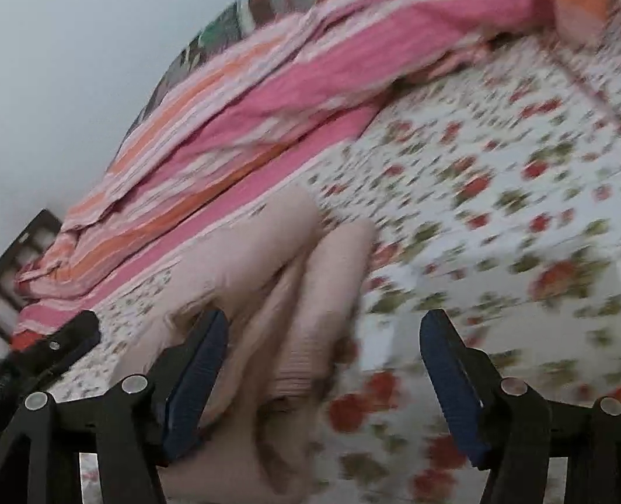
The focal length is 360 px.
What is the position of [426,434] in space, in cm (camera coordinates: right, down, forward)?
(4.8, 7.9, 13.4)

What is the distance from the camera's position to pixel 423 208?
24.6cm

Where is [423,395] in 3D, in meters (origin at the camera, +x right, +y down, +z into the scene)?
(0.049, 0.064, 0.145)

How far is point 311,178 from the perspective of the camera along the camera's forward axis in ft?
1.472

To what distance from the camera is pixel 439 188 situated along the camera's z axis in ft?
0.823

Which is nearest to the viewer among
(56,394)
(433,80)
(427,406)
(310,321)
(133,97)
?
(427,406)

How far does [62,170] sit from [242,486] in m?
1.333

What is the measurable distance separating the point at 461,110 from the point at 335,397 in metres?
0.293

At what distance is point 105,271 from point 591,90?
980 millimetres

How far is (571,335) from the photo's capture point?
0.113 m

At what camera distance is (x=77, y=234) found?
806 millimetres

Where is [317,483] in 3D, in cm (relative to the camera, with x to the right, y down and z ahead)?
(0.2, 11.7, 15.4)

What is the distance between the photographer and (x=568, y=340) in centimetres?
11.3

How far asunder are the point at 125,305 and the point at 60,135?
75.4cm

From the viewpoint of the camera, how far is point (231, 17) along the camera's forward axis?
1.821 ft

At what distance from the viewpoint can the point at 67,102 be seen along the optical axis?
33.56 inches

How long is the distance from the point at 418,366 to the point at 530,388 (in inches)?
3.52

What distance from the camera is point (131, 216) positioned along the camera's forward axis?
0.662 meters

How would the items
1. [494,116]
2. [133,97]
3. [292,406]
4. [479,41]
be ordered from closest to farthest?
[292,406], [494,116], [479,41], [133,97]

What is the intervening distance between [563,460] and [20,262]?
62.74 inches

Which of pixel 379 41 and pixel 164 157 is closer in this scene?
pixel 379 41

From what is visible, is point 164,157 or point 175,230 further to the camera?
point 175,230
